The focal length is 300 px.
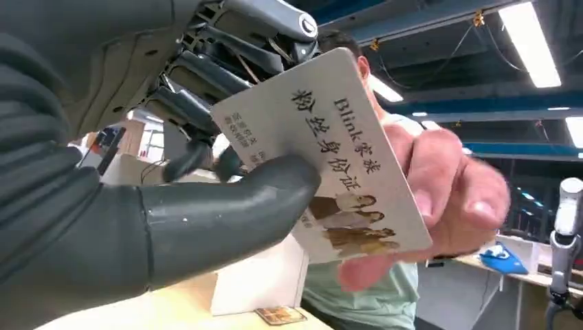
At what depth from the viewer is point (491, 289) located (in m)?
2.40

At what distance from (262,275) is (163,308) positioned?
18.0 cm

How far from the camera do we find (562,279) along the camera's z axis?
1.53 meters

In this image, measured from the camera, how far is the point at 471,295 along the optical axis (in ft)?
8.30

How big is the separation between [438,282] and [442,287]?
5.5 centimetres

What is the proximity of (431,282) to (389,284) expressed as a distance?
2.43 m

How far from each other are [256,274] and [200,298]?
11.7 centimetres

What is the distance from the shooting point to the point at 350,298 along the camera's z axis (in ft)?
2.51

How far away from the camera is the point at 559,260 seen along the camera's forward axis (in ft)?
5.00

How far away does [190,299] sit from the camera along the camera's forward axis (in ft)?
1.83

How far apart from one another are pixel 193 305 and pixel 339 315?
399 millimetres

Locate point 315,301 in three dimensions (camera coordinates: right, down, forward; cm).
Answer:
(6.7, 36.6, 80.9)

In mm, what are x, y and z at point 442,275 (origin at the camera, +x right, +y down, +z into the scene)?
(1397, 1001, 2731)

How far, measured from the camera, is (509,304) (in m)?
2.27

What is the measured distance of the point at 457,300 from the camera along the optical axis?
260.8 cm

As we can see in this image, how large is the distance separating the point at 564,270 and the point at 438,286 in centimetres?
135.4

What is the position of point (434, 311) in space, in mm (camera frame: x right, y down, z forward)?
(1327, 1337, 2739)

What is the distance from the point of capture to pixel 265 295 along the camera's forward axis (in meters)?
0.59
